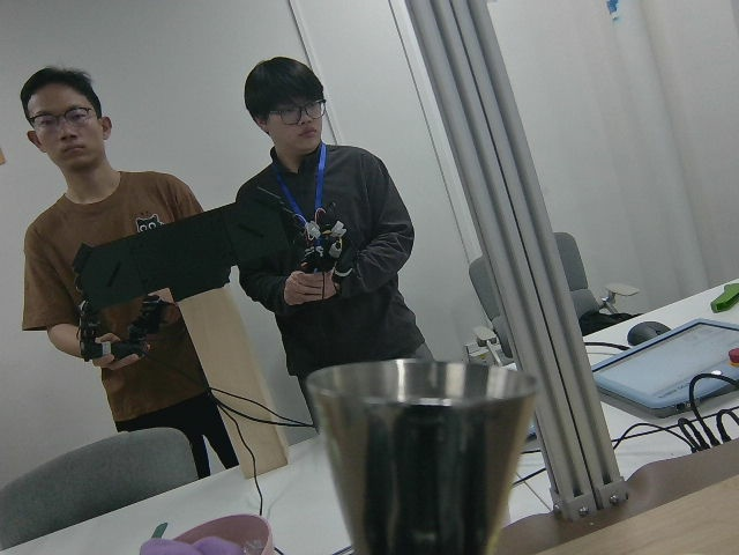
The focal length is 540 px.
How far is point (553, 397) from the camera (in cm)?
50.0
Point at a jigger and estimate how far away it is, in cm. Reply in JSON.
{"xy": [413, 491], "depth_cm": 21.9}
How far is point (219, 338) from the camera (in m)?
1.07
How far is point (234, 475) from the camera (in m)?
1.14
